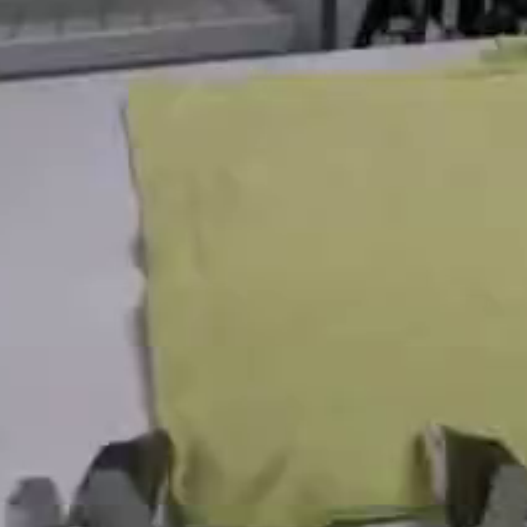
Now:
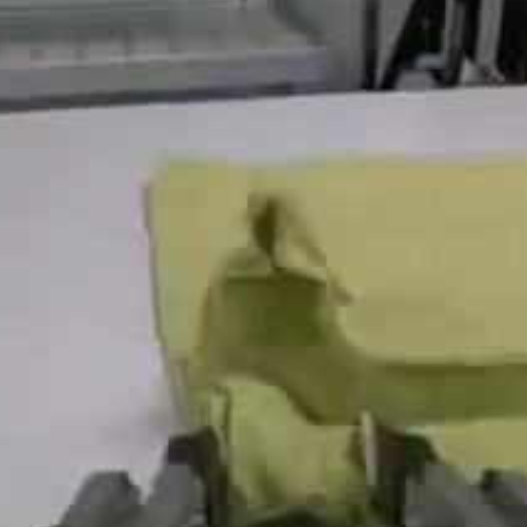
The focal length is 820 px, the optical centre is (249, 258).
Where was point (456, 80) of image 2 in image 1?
[421, 40]
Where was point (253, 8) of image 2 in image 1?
out of view
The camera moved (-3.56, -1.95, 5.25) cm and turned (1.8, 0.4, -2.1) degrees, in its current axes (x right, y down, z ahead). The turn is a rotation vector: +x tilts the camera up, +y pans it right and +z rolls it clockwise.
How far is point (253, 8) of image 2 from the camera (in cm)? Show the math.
Match in image 1: out of view, so can't triangulate
Estimated depth ~ 128.8 cm
